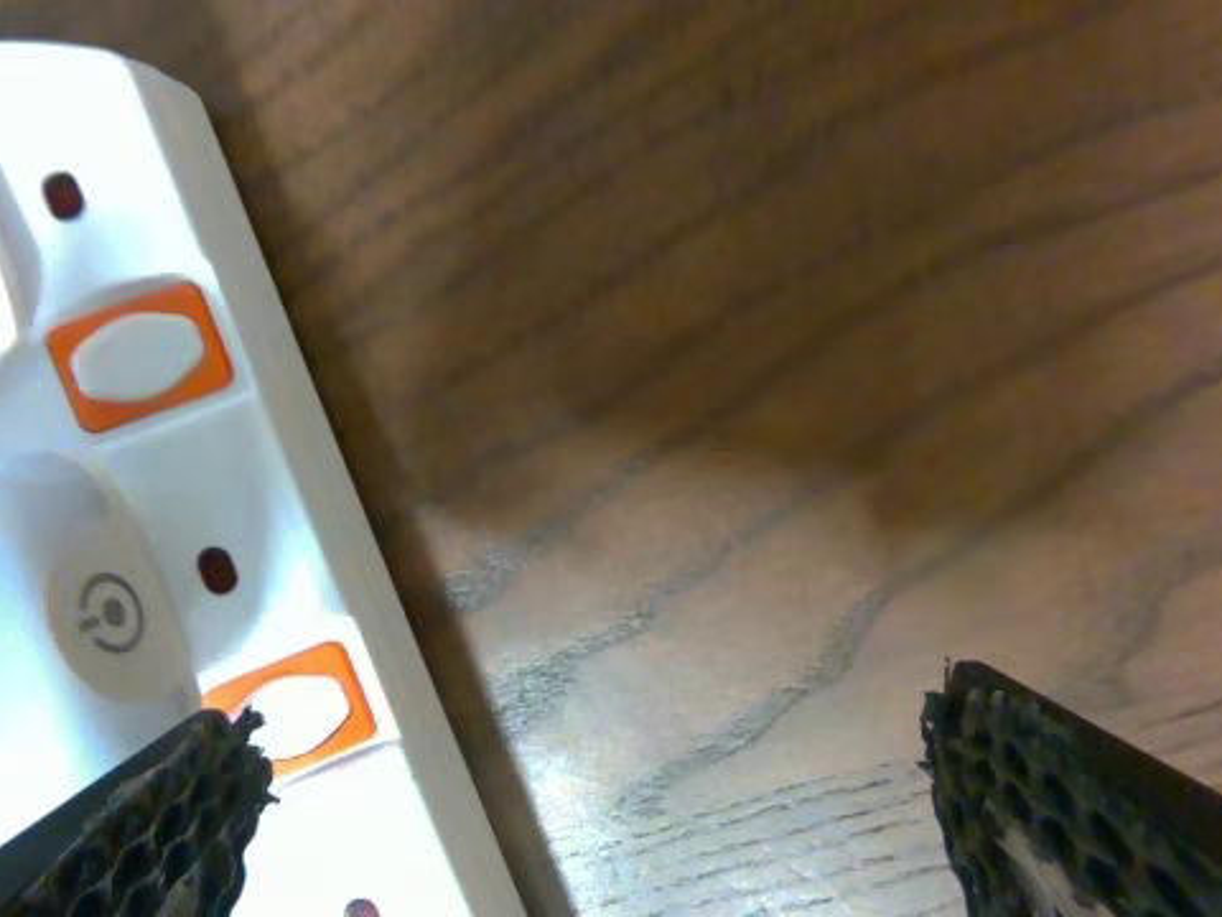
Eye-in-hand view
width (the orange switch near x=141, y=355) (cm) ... 2.2
